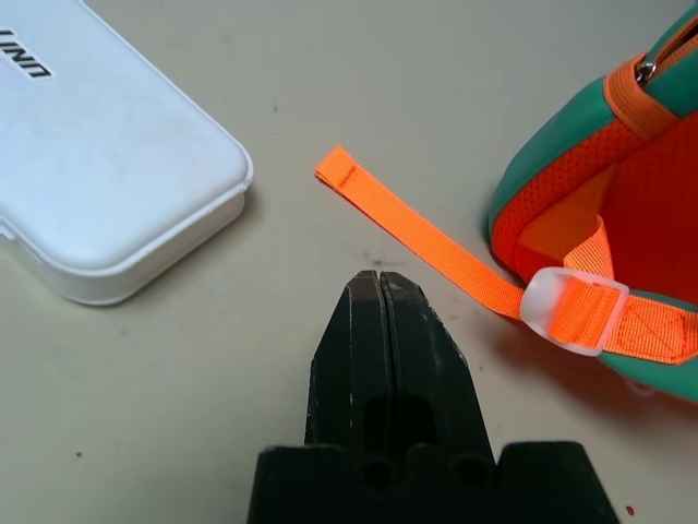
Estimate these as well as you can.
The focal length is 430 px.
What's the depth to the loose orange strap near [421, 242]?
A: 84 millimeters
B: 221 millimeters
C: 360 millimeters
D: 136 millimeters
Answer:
B
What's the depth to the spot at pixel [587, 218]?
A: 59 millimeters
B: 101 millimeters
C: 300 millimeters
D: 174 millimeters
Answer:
D
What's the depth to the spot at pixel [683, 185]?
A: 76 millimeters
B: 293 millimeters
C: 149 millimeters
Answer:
C
